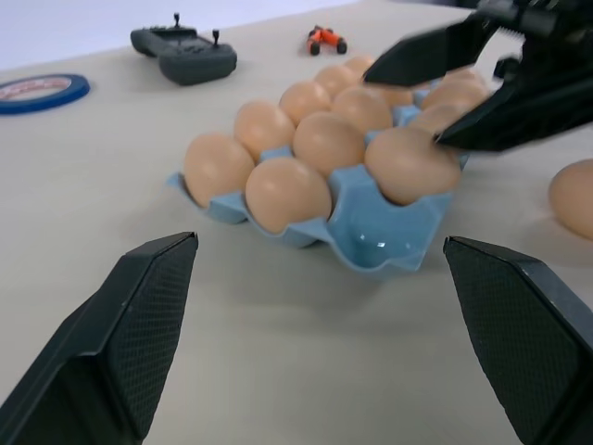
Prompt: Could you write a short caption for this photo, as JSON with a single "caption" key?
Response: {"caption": "A robot gripper reaches over a tray of brown eggs on a pale tabletop"}

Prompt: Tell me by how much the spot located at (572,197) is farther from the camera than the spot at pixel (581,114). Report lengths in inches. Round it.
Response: 1 inch.

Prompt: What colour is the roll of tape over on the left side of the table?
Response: The roll of tape is blue.

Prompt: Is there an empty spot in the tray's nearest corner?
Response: Yes, one cup is empty.

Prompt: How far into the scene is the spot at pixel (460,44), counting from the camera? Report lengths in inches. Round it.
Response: 8 inches.

